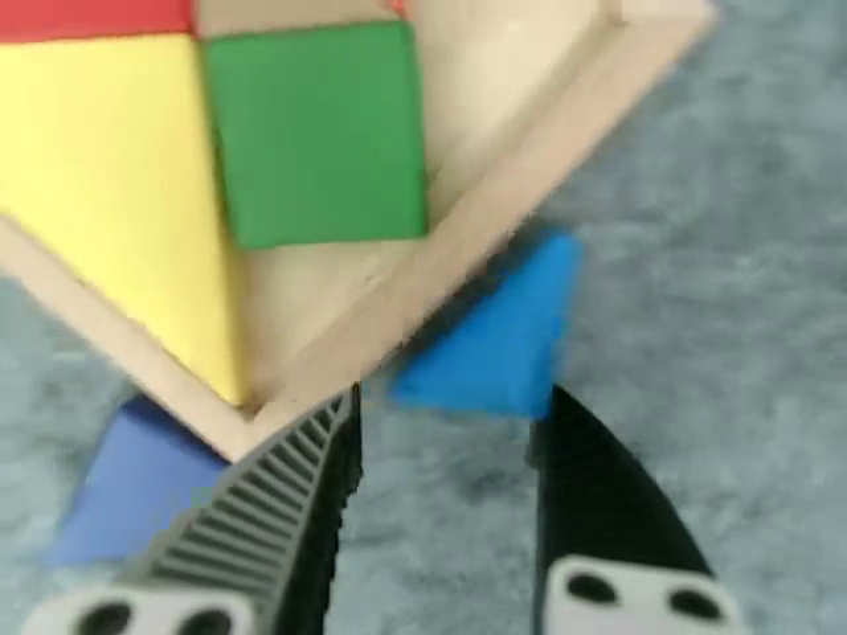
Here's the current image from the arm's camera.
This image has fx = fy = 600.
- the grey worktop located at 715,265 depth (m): 0.117
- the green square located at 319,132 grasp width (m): 0.037
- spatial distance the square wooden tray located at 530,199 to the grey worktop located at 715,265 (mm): 40
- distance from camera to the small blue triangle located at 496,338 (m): 0.113
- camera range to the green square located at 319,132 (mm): 105
